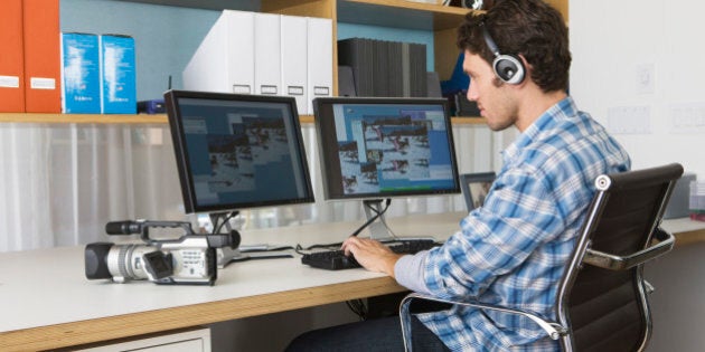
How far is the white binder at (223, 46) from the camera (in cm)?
265.2
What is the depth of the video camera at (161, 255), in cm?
162.5
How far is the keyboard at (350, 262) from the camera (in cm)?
185.7
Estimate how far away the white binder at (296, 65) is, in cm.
278.7
